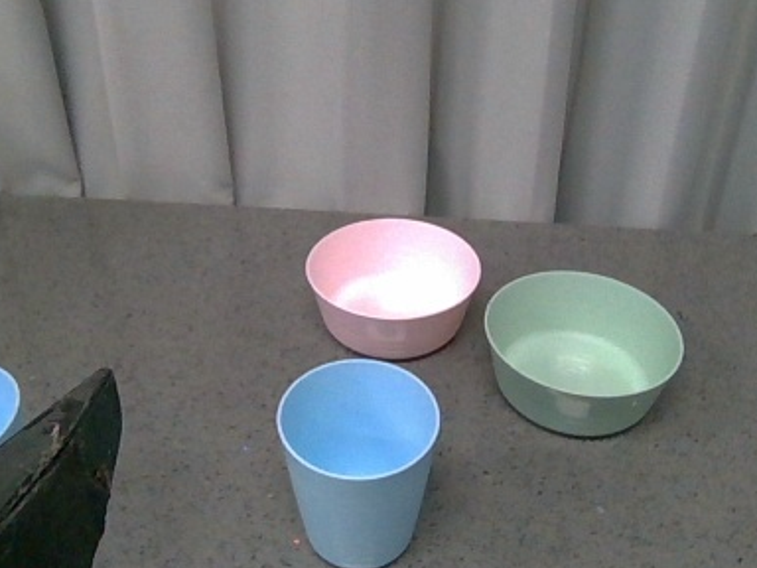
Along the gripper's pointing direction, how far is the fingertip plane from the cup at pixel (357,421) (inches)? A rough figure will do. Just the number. 9
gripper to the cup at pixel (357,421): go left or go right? left
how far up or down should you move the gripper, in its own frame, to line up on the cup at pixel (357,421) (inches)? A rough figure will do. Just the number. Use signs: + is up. -9
